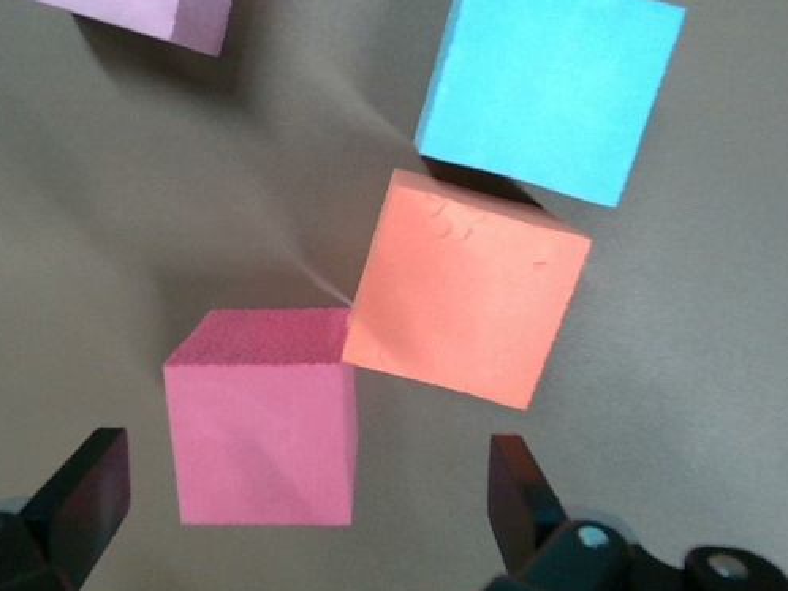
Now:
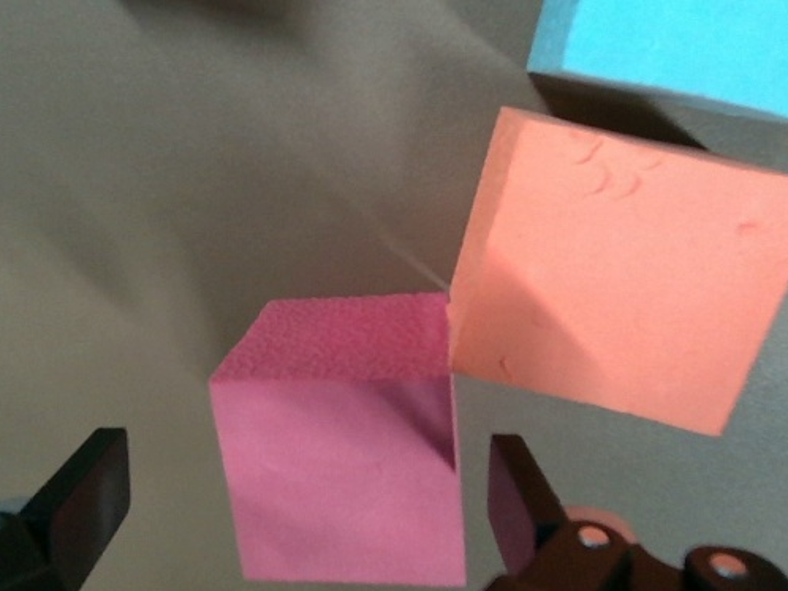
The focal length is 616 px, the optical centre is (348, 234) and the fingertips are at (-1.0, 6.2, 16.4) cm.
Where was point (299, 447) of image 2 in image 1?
[230, 416]
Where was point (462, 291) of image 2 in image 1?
[356, 305]
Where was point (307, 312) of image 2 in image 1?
[241, 319]
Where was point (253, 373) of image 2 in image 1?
[197, 360]
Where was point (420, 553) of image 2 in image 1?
[317, 500]
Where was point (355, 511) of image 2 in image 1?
[269, 466]
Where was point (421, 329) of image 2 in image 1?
[326, 333]
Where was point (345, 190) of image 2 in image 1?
[274, 224]
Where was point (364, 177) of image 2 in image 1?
[289, 215]
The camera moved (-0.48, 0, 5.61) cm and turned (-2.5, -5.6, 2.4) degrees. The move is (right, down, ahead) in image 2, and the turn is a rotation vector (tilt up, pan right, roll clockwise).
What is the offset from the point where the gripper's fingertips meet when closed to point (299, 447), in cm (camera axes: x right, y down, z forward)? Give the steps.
In image 1: (230, 416)
Lens distortion: small
Corrected for the turn = (230, 416) rotated by (2.5, 5.6, -2.4) degrees = (299, 388)
Shift in y = 388 - 447 = -59 px
Pixels from centre = 388 - 234 = 154 px
Depth = (focal length × move down - pixels from centre × move ahead) / shift = (616 × 0 - 154 × 5.61) / (-59) = (0 - 863.94) / (-59) = -863.94 / (-59) = 14.6 cm
Right of the camera = (x - centre x) × depth / focal length = (299 - 348) × 14.6 / 616 = -1.2 cm
Down from the camera = (y - centre y) × depth / focal length = (447 - 234) × 14.6 / 616 = 5.0 cm
From the fingertips = (right, down, depth) - fingertips = (-1.2, 5.0, 14.6) - (-1.0, 6.2, 16.4) = (-0.2, -1.2, -1.8) cm
Between the fingers? maybe
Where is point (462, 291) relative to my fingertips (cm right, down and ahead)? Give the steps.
In image 1: (356, 305)
Lens distortion: small
Corrected for the turn = (356, 305) rotated by (2.5, 5.6, -2.4) degrees = (419, 277)
Shift in x = 419 - 462 = -43 px
Pixels from centre = 419 - 348 = 71 px
Depth = (focal length × move right - pixels from centre × move ahead) / shift = (616 × (-0.48) - 71 × 5.61) / (-43) = (-295.68 - 398.31) / (-43) = -693.99 / (-43) = 16.1 cm
Right of the camera = (x - centre x) × depth / focal length = (462 - 348) × 16.1 / 616 = 3.0 cm
Down from the camera = (y - centre y) × depth / focal length = (291 - 234) × 16.1 / 616 = 1.5 cm
From the fingertips = (right, down, depth) - fingertips = (3.0, 1.5, 16.1) - (-1.0, 6.2, 16.4) = (4.0, -4.7, -0.3) cm
Between the fingers? no
